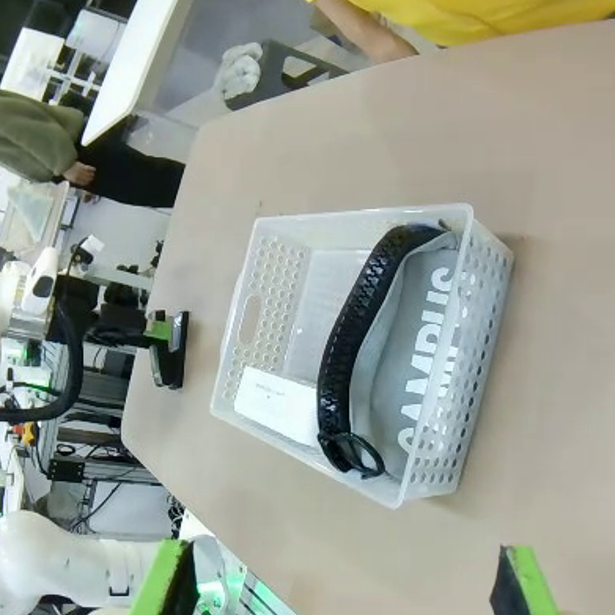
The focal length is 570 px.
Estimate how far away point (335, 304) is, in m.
0.570
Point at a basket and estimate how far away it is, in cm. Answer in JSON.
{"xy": [304, 258], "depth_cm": 61.3}
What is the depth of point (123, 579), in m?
0.799
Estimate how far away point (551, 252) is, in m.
0.386
